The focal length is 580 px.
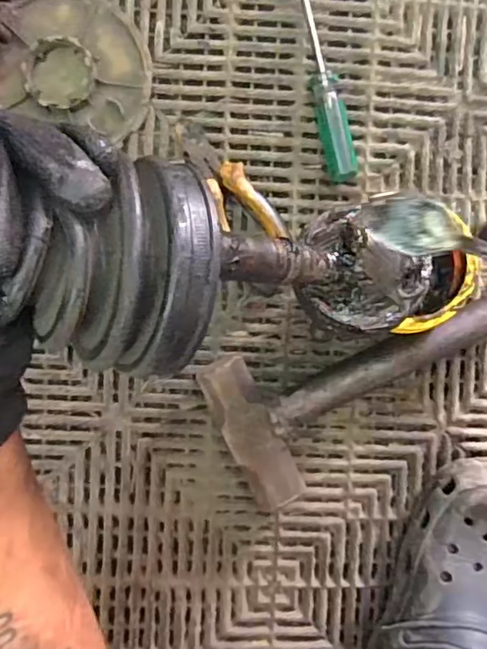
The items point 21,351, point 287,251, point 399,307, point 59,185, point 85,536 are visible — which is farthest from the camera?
point 85,536

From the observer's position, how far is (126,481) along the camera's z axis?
503mm

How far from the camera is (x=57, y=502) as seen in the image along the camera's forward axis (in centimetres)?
50.4

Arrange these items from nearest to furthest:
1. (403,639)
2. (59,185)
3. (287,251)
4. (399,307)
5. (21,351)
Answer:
(59,185)
(21,351)
(287,251)
(399,307)
(403,639)

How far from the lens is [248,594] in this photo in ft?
1.672

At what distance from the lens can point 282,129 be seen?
47.9cm

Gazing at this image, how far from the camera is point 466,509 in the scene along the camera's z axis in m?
0.462

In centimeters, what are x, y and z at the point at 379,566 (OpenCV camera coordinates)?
(12.0, 21.2, 51.3)

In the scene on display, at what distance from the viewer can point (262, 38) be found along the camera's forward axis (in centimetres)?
47.3

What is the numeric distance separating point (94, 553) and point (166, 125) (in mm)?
369

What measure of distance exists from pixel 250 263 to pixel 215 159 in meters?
0.216

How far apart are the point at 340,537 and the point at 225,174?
32.6 cm

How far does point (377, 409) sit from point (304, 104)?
270mm

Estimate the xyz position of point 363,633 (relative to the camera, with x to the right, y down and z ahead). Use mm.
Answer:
(106, 269, 514)

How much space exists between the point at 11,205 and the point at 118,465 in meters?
0.359

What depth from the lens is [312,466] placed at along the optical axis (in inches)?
19.94

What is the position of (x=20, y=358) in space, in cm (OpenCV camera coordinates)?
(-8.6, 1.2, 22.5)

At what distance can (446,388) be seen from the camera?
506mm

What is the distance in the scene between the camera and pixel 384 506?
51.1 centimetres

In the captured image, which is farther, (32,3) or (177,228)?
(32,3)

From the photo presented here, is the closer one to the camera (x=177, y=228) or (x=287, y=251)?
(x=177, y=228)

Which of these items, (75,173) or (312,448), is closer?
(75,173)

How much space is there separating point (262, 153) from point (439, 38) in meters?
0.182
